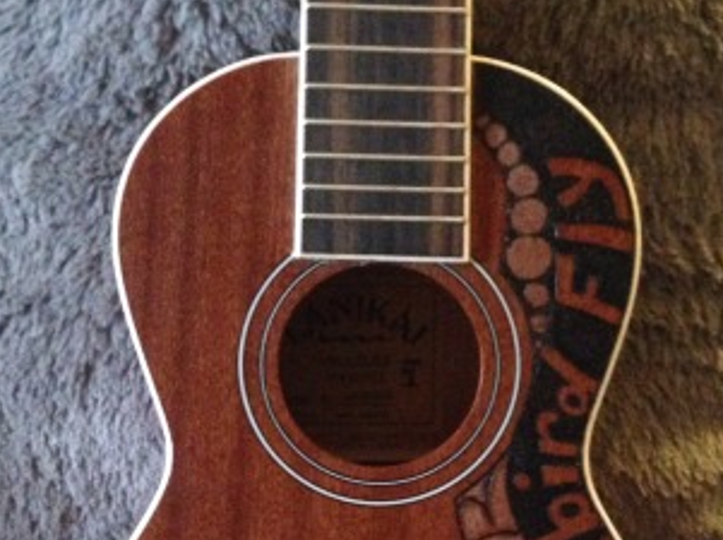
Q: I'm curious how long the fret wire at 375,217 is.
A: ~45 mm
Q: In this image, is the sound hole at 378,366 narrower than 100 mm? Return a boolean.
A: True
